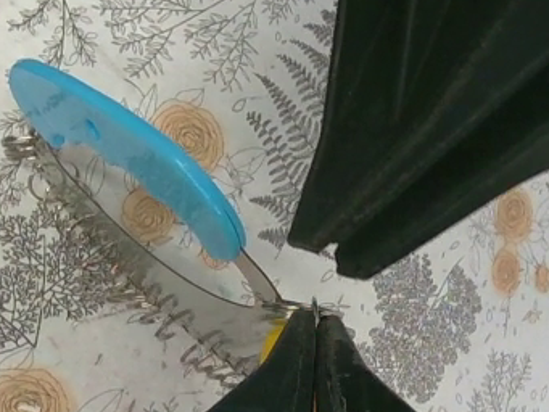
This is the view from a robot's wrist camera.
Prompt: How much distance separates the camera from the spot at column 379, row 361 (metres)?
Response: about 0.365 m

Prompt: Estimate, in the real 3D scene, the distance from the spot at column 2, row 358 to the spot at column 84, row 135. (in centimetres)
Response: about 12.3 cm

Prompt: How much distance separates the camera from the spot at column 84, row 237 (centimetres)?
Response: about 29.4 cm

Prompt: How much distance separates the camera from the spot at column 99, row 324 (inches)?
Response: about 11.6 in

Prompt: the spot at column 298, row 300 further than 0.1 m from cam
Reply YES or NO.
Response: YES

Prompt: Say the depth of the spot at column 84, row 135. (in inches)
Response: about 8.3 in

